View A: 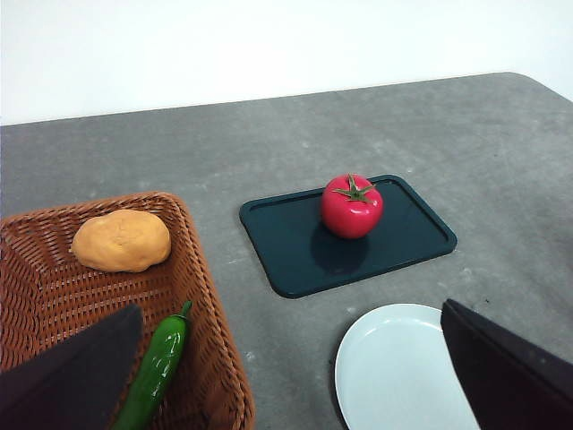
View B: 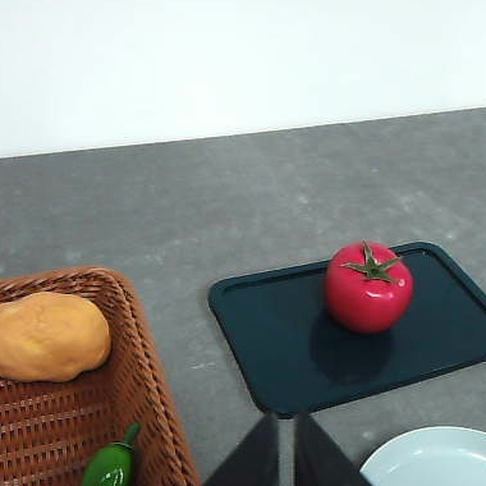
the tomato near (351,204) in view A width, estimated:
3.3 inches
